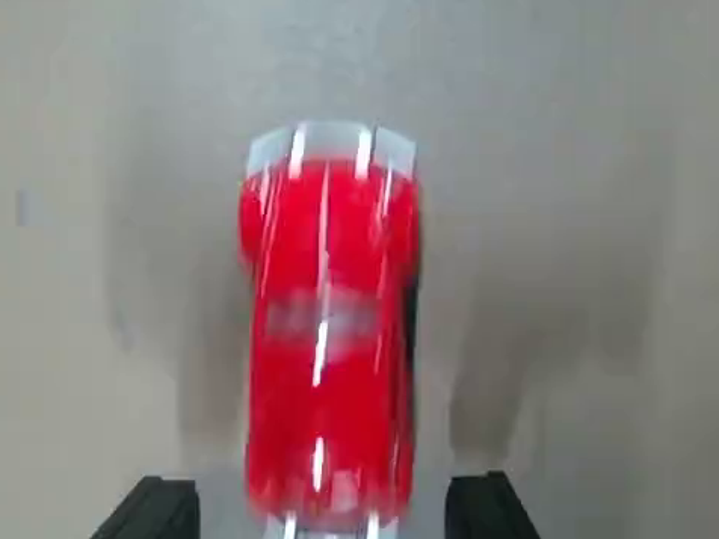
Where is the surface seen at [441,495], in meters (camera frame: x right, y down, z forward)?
(0.025, 0.068, 0.171)

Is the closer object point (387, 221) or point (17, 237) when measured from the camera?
point (387, 221)

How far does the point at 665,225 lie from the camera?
0.159 metres

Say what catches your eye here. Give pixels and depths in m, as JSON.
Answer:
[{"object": "red toy car", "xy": [324, 343], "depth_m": 0.121}]

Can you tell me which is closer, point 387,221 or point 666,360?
point 387,221

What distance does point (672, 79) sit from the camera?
15.5cm

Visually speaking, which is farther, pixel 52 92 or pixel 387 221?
pixel 52 92

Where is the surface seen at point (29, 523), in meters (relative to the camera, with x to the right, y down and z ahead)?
(-0.104, 0.080, 0.179)

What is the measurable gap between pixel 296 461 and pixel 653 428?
0.109 m

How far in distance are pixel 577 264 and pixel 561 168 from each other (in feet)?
0.088

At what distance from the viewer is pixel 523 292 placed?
0.535ft

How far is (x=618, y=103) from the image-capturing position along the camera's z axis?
156 mm

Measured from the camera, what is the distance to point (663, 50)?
0.154 m

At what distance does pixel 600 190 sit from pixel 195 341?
0.397 feet

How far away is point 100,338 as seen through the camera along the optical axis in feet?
0.560

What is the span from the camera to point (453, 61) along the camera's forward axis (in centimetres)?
15.7

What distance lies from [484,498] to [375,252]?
57 millimetres

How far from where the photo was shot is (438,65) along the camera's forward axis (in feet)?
0.516
